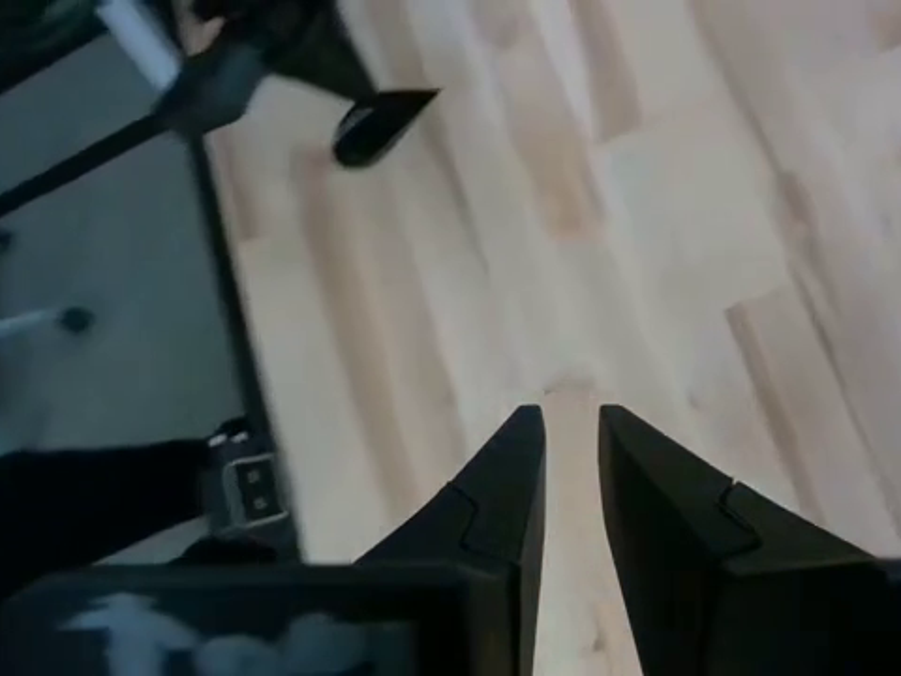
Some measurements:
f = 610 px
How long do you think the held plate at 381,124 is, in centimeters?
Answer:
Around 6.4cm.
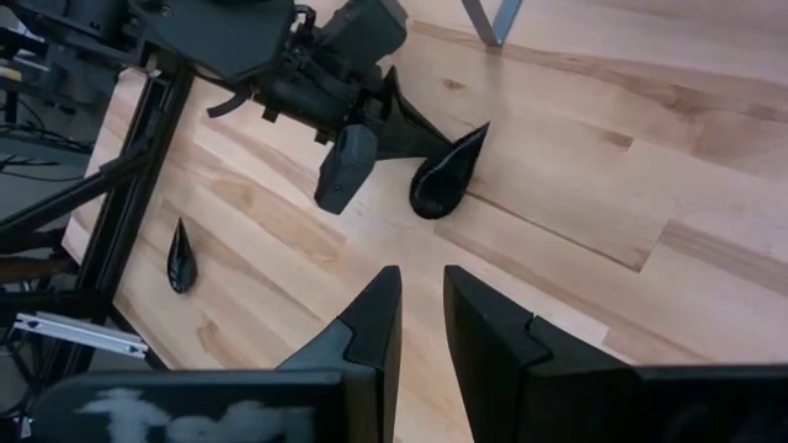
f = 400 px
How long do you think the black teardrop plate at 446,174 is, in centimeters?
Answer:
Around 8.4cm.
